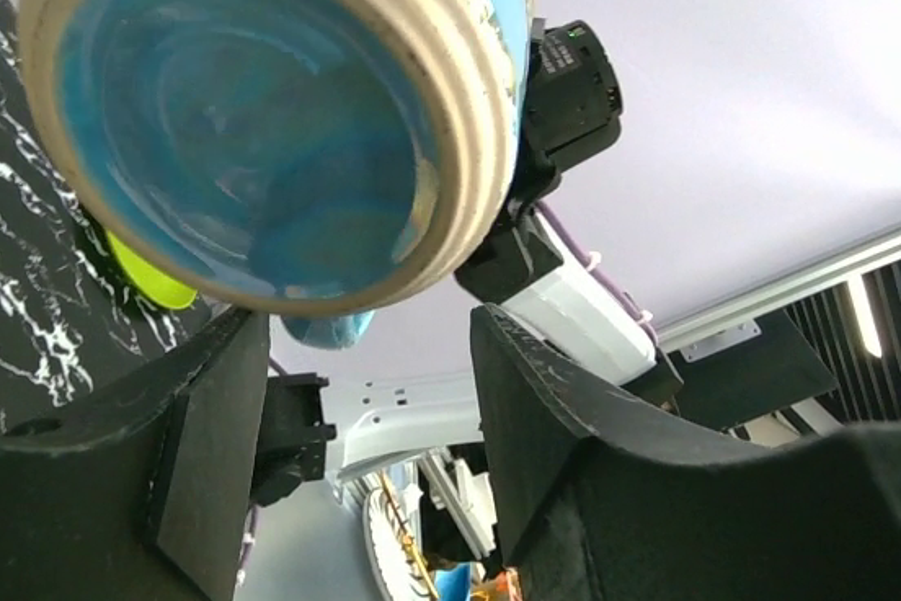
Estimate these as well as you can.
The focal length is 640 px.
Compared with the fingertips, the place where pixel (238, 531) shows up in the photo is lower.
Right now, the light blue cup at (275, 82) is 0.066 m from the gripper tips.
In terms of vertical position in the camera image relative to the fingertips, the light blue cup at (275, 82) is further up.
